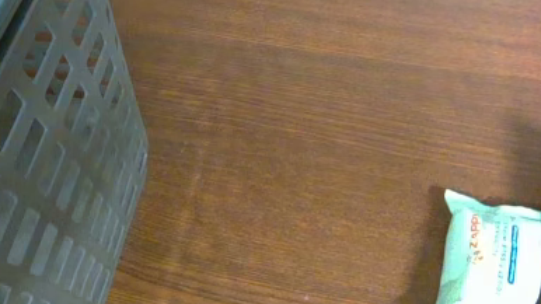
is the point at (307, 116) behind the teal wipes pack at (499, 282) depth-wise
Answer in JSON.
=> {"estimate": true}
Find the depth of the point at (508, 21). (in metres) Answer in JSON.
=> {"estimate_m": 0.498}
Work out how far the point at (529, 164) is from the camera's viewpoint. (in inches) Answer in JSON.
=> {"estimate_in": 16.6}
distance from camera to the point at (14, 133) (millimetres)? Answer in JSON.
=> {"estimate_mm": 170}
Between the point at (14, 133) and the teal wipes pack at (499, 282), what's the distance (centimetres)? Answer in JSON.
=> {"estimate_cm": 32.4}
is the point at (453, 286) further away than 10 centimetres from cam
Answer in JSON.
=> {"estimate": true}
